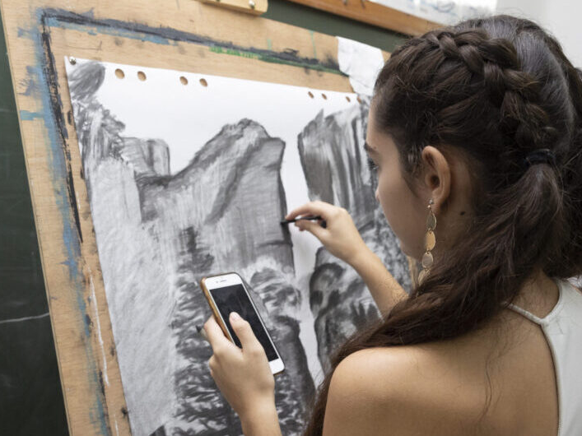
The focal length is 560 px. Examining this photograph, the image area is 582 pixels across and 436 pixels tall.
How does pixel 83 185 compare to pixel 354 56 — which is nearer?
pixel 83 185

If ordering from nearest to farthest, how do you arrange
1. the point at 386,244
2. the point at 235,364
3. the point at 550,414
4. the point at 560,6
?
the point at 550,414 → the point at 235,364 → the point at 386,244 → the point at 560,6

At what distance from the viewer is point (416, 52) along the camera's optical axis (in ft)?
2.37

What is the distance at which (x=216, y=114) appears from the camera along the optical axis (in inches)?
40.0

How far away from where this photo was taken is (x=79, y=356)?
0.81 m

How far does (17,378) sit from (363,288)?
71 centimetres

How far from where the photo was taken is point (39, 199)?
0.80 meters

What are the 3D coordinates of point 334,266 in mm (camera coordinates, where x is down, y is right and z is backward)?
(101, 92, -1174)

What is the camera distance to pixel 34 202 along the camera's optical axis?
0.80m

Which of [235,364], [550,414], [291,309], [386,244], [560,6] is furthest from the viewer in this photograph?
[560,6]

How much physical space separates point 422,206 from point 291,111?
486mm

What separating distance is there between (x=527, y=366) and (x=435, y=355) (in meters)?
0.11

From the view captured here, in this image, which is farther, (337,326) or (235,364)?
(337,326)

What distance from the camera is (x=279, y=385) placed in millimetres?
1032

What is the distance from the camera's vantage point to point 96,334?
829mm

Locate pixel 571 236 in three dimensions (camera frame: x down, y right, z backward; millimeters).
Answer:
(26, 399, -777)

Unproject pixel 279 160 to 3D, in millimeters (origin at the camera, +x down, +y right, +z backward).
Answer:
(-113, -22, -1111)

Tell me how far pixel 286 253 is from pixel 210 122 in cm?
29

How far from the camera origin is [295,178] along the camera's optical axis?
44.7 inches

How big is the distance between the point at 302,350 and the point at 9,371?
54 cm

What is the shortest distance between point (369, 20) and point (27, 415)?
1227mm

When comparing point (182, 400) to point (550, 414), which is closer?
point (550, 414)

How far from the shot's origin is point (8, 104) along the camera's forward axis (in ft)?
3.45
